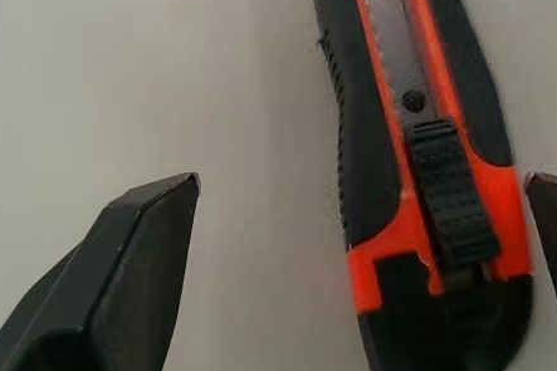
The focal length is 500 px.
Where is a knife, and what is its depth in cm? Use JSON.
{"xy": [406, 115], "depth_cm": 10.8}
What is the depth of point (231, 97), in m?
0.120
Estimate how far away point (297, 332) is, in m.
0.105
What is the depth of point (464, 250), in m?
0.097
